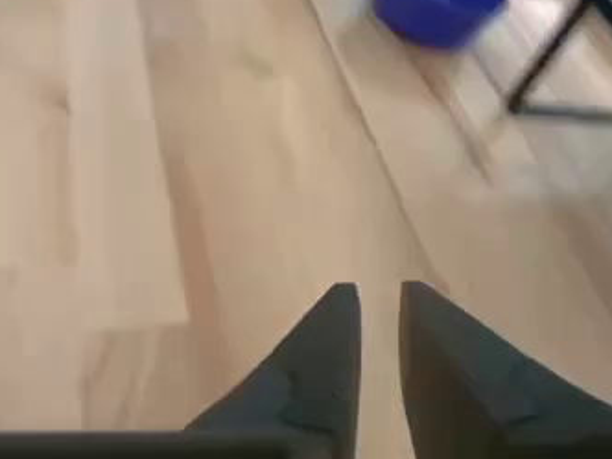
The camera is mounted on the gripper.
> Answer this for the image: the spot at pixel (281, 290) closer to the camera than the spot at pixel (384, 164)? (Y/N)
Y.
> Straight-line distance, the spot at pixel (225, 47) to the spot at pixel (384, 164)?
~13.4 cm.
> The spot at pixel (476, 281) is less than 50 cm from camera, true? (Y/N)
Y.
